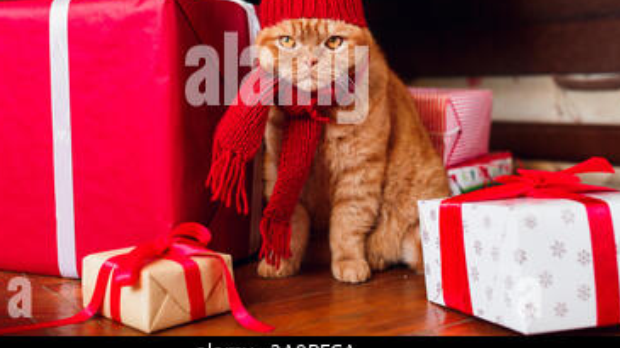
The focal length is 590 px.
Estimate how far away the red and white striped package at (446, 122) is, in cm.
122.1
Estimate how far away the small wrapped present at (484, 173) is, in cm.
123.1
